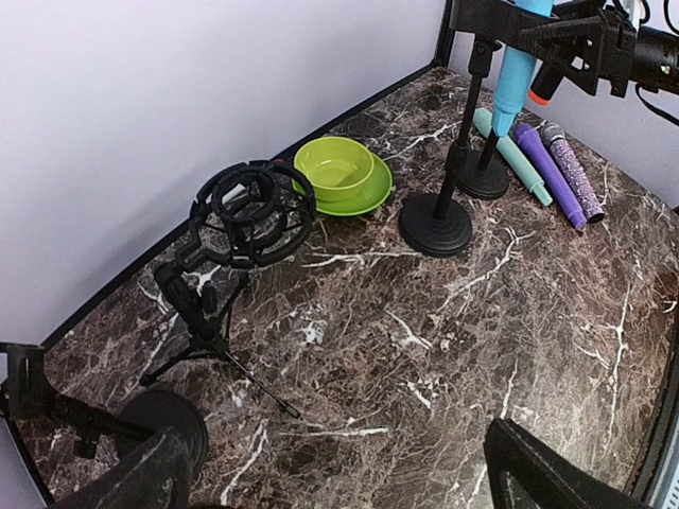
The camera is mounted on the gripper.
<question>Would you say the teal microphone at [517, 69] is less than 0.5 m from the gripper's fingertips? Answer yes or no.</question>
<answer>yes</answer>
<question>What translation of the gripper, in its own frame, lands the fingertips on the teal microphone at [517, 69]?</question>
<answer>0.167 m to the right, 0.132 m up, 0.259 m forward</answer>
